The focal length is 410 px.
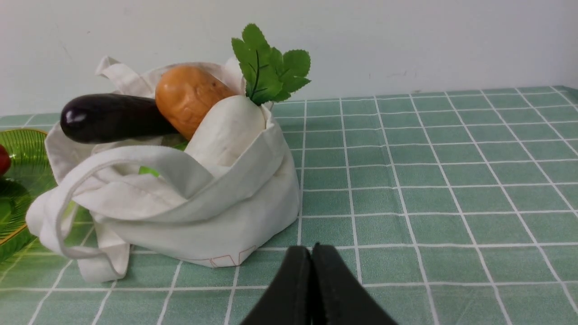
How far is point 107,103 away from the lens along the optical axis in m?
0.329

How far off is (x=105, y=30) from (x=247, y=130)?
0.984ft

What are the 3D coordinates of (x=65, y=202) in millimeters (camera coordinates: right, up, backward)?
(-132, -21, -242)

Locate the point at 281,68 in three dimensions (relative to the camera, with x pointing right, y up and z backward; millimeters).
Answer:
(-7, 90, -374)

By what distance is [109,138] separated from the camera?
1.104 feet

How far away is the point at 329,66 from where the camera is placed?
0.556 meters

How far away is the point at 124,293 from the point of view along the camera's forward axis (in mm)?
305

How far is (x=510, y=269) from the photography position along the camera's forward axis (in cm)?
31.8

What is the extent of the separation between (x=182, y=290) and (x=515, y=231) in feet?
0.918

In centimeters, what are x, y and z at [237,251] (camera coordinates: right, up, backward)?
(-4.0, -6.6, -31.8)

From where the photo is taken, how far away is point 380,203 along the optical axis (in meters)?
0.383

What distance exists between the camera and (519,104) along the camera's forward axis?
1.797ft

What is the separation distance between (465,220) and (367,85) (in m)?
0.271

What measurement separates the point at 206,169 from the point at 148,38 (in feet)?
1.046

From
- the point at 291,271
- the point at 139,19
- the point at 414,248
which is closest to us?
the point at 291,271

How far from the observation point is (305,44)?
0.536m

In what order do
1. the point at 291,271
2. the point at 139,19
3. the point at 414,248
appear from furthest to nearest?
1. the point at 139,19
2. the point at 414,248
3. the point at 291,271

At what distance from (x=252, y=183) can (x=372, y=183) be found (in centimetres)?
14.7

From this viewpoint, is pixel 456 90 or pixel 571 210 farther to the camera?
pixel 456 90

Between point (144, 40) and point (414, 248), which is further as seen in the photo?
point (144, 40)

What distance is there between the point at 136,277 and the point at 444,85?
0.472 metres

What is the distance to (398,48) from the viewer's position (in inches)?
21.41

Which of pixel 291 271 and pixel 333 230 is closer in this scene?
pixel 291 271
